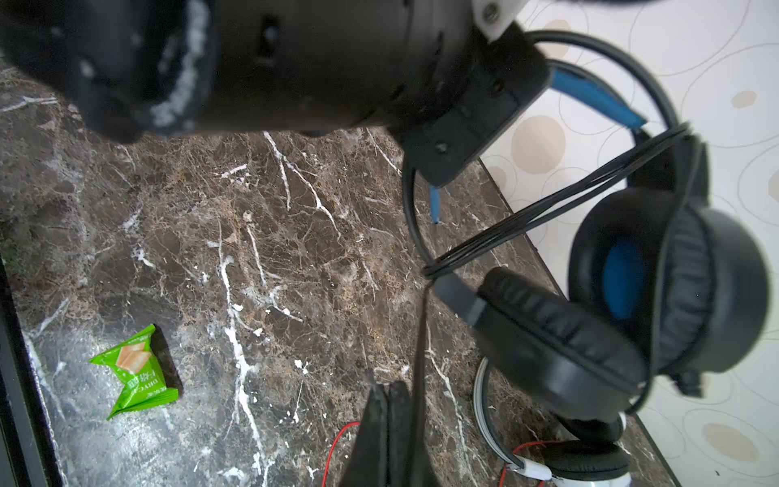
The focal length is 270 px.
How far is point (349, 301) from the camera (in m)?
0.398
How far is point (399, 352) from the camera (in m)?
0.398
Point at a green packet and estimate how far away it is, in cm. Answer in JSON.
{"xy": [131, 359], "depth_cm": 27.2}
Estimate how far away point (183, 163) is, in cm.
38.1
